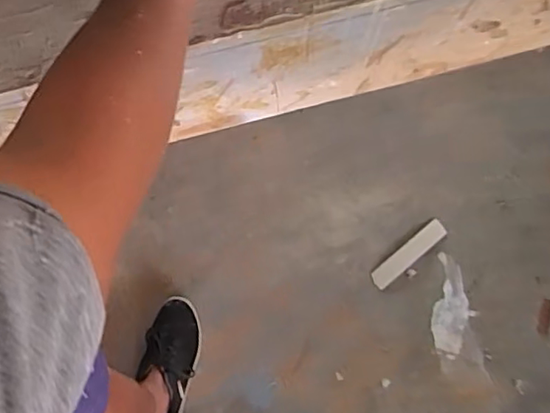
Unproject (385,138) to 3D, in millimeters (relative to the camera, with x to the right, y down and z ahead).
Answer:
(250, -155, 1309)

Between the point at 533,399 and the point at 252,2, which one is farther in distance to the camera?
the point at 533,399

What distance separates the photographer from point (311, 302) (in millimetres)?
1237

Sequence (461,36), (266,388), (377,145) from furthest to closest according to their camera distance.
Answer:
(377,145) > (266,388) > (461,36)

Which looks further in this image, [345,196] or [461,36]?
[345,196]

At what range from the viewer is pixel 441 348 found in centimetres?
122.8

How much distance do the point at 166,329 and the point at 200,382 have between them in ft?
0.43

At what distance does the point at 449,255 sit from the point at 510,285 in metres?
0.14

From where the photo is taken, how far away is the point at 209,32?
18.93 inches

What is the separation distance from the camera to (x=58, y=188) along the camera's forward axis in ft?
0.78

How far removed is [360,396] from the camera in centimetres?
119.2

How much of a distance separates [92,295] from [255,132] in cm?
110.1

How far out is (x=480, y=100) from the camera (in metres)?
1.38

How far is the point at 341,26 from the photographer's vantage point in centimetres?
51.5

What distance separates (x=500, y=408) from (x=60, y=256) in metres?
1.20

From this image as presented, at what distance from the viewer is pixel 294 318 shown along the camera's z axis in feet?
4.01

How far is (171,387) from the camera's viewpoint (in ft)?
3.67

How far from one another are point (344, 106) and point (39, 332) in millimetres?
1172

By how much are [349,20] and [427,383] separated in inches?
36.07

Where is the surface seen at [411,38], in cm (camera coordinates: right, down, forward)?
(13.6, -16.7, 57.5)

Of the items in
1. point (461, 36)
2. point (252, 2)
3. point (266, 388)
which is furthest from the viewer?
point (266, 388)

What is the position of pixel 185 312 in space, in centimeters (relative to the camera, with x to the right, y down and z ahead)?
(-18.9, 22.3, 119.2)

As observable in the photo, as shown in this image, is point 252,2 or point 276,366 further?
point 276,366
